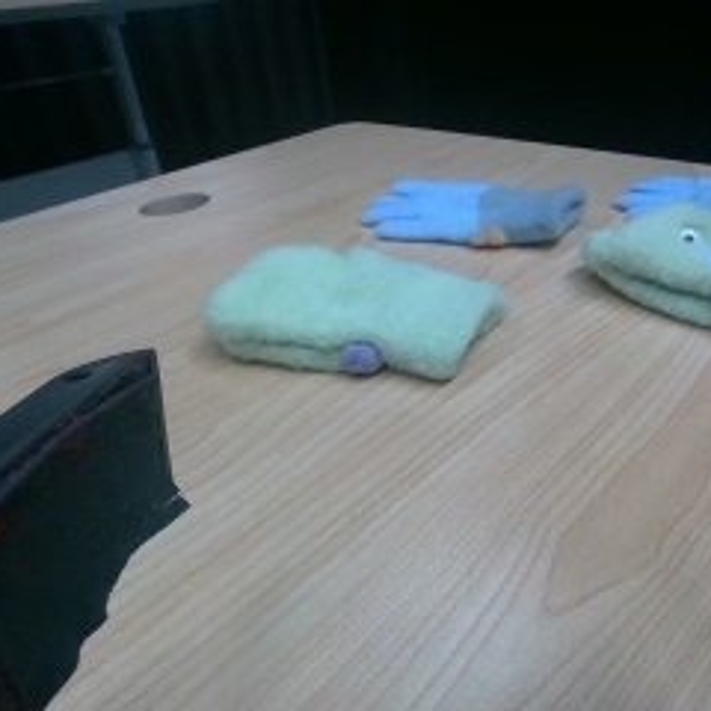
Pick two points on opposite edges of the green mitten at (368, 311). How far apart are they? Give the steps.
Actual size: about 11.6 cm
Opposite edges: (212, 296), (495, 324)
Apparent size = sqrt((495 - 212)^2 + (324 - 296)^2) = 284 px
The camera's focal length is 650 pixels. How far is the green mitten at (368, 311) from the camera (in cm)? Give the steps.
Depth = focal length * actual size / apparent size = 650 * 11.6 / 284 = 26.5 cm
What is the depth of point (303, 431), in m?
0.219
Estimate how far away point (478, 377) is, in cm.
24.0
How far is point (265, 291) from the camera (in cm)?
26.4
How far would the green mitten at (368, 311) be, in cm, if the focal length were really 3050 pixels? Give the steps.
Depth = focal length * actual size / apparent size = 3050 * 11.6 / 284 = 124.6 cm
